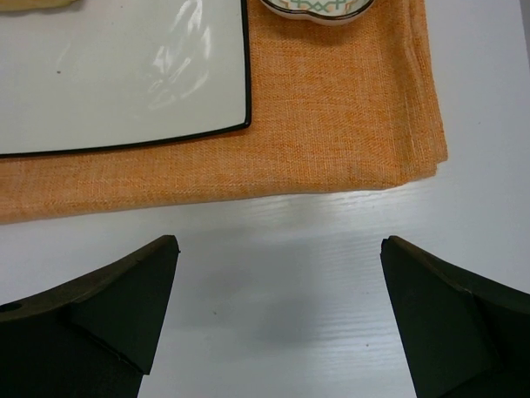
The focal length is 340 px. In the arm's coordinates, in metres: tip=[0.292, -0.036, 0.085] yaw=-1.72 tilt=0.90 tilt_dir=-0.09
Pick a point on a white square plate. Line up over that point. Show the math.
White square plate: pixel (142, 63)
Where the gripper would land: (290, 228)
Offset right in the image ~ -0.105 m
Offset up in the image ~ 0.120 m
Image right, in the arm's axes = (cos(yaw), sin(yaw)) = (cos(-1.72), sin(-1.72)) = (-0.149, -0.989)
Image up, in the arm's axes = (-sin(yaw), cos(yaw)) = (0.989, -0.149)
Move = offset right * image right + offset up * image up = -0.105 * (-0.149, -0.989) + 0.120 * (0.989, -0.149) = (0.134, 0.086) m
Target = tip + move = (0.292, -0.036) + (0.134, 0.086) = (0.426, 0.050) m
Distance to move = sqrt(0.134**2 + 0.086**2) = 0.159 m
Lined up already (within 0.02 m)? 0.159 >= 0.02, so no
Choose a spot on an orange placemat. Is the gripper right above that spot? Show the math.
Orange placemat: pixel (346, 118)
Where the gripper would land: (290, 228)
Offset right in the image ~ 0.041 m
Offset up in the image ~ 0.077 m
Image right, in the arm's axes = (cos(yaw), sin(yaw)) = (cos(-1.72), sin(-1.72)) = (-0.149, -0.989)
Image up, in the arm's axes = (-sin(yaw), cos(yaw)) = (0.989, -0.149)
Move = offset right * image right + offset up * image up = 0.041 * (-0.149, -0.989) + 0.077 * (0.989, -0.149) = (0.070, -0.052) m
Target = tip + move = (0.292, -0.036) + (0.070, -0.052) = (0.362, -0.088) m
Distance to move = sqrt(0.070**2 + (-0.052)**2) = 0.087 m
Lined up (within 0.02 m)? 0.087 >= 0.02, so no
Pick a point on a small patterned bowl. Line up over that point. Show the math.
Small patterned bowl: pixel (327, 2)
Where the gripper would land: (290, 228)
Offset right in the image ~ 0.029 m
Offset up in the image ~ 0.162 m
Image right, in the arm's axes = (cos(yaw), sin(yaw)) = (cos(-1.72), sin(-1.72)) = (-0.149, -0.989)
Image up, in the arm's axes = (-sin(yaw), cos(yaw)) = (0.989, -0.149)
Move = offset right * image right + offset up * image up = 0.029 * (-0.149, -0.989) + 0.162 * (0.989, -0.149) = (0.156, -0.053) m
Target = tip + move = (0.292, -0.036) + (0.156, -0.053) = (0.448, -0.089) m
Distance to move = sqrt(0.156**2 + (-0.053)**2) = 0.165 m
Lined up already (within 0.02 m)? 0.165 >= 0.02, so no
